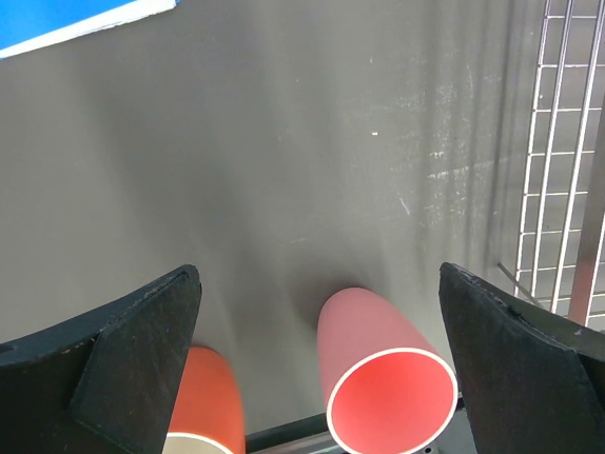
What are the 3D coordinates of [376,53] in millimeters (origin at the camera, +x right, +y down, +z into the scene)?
(50, -118, 275)

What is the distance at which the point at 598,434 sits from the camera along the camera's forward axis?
0.063m

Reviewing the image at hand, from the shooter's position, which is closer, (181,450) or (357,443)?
(357,443)

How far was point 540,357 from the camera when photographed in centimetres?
7.9

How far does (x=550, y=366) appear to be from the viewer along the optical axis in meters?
0.075

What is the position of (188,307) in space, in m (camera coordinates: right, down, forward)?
(-0.038, 0.026, 0.137)

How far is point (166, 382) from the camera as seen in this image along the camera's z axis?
4.68 inches

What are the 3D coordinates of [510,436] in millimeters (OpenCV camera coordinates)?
(48, 48, 92)

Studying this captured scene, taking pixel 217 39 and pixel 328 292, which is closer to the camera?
pixel 217 39

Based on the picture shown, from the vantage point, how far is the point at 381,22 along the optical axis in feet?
0.885

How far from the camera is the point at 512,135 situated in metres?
0.304

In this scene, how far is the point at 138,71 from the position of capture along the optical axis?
263mm

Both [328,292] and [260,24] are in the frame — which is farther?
[328,292]

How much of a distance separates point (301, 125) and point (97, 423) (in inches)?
9.14

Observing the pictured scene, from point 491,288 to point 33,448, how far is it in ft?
0.362

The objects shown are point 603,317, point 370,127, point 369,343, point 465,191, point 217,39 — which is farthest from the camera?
point 603,317

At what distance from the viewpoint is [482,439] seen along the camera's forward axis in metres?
0.108

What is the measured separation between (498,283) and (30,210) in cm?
35.9

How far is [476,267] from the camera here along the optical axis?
33.4cm

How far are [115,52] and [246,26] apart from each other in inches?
3.27

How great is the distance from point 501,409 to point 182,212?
242 mm

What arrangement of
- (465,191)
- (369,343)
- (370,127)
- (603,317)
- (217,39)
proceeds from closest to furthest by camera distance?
(369,343), (217,39), (370,127), (465,191), (603,317)

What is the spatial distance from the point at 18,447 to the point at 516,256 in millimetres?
350
